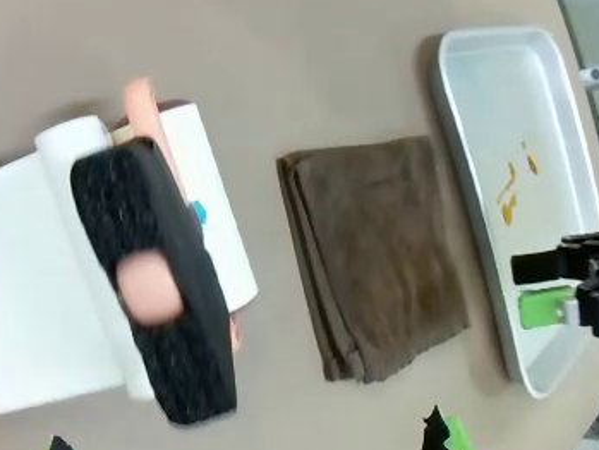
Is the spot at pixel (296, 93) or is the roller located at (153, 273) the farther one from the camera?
The spot at pixel (296, 93), it's more distant.

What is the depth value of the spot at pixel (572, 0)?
365.9 centimeters from the camera.

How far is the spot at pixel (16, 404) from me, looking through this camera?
Roughly 25.2 centimeters.

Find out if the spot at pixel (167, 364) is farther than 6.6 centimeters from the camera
yep

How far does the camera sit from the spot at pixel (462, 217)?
Close to 56.2 centimeters.

